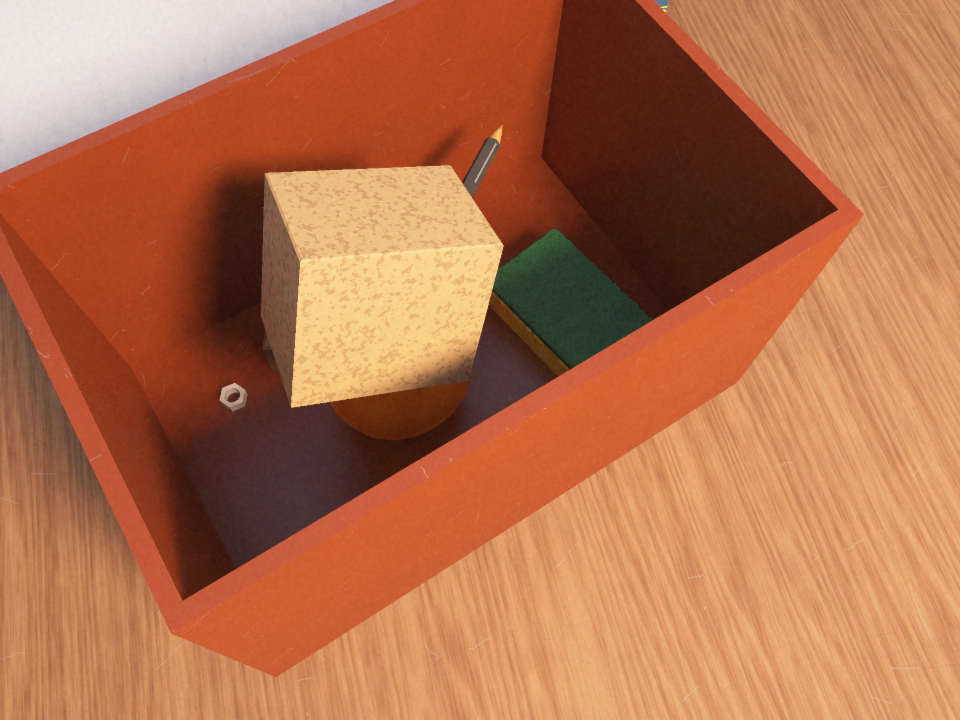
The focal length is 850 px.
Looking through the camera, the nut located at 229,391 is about 479 mm away.
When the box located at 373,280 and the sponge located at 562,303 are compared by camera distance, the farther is the sponge.
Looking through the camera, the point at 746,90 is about 589 mm away.
